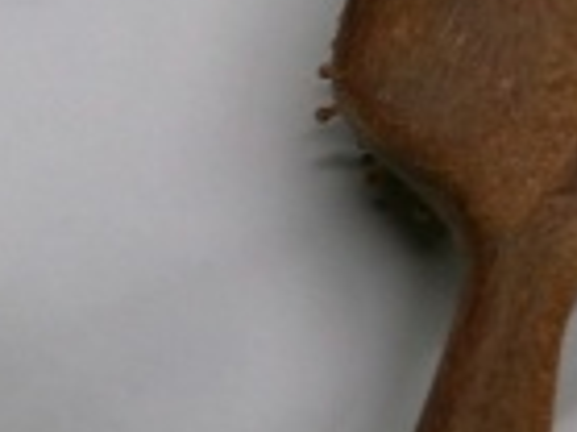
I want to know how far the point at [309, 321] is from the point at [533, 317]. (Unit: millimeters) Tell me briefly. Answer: Around 43 millimeters, point to point.
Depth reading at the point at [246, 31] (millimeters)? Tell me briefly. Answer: 206 millimeters, roughly.
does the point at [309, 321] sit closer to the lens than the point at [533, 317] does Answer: nope
